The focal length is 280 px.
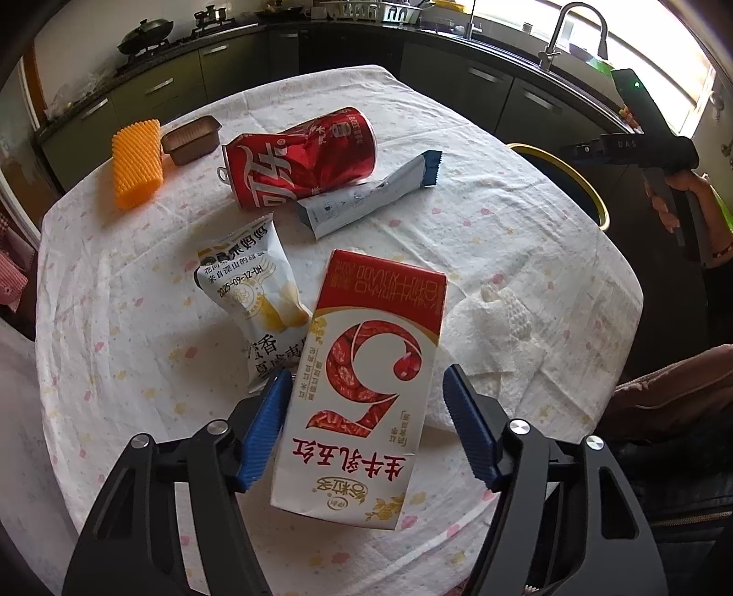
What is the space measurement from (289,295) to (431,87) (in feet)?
3.123

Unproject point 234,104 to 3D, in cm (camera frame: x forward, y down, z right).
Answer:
(28.3, -26.9, -17.6)

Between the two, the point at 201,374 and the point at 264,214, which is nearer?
the point at 201,374

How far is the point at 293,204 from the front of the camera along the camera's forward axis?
205 millimetres

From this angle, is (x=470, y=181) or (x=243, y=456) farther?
(x=470, y=181)

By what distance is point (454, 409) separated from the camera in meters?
0.099

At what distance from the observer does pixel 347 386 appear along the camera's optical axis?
10.0 cm

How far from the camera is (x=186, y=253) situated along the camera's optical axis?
17.6 cm

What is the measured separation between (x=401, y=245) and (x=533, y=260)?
11.4 cm

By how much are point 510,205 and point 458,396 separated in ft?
0.700

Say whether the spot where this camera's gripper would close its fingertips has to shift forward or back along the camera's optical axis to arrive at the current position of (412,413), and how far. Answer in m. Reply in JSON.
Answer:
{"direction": "back", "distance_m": 0.032}

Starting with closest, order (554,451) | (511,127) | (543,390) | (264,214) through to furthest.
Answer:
1. (554,451)
2. (543,390)
3. (264,214)
4. (511,127)

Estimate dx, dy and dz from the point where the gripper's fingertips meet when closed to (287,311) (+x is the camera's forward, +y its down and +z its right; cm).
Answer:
(0.1, -3.1, -3.6)

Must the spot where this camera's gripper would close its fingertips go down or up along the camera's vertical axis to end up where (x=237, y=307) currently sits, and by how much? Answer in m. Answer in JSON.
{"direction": "up", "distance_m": 0.032}

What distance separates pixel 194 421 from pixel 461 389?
135 mm

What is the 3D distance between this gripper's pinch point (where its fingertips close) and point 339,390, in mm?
33

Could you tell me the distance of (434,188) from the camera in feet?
0.753

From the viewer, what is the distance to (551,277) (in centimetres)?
19.3

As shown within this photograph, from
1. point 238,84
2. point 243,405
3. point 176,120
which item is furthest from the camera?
point 238,84

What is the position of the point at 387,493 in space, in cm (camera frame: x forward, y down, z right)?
(8.7, 7.1, 0.9)

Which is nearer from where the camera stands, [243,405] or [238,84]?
[243,405]

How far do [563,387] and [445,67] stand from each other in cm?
93.2

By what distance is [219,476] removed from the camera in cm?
5.4

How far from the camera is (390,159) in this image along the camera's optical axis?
0.246 metres

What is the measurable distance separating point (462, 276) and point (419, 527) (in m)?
0.156

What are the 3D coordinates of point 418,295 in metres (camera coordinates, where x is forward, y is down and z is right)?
(0.111, -0.003, 0.022)

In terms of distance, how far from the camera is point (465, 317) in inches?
6.09
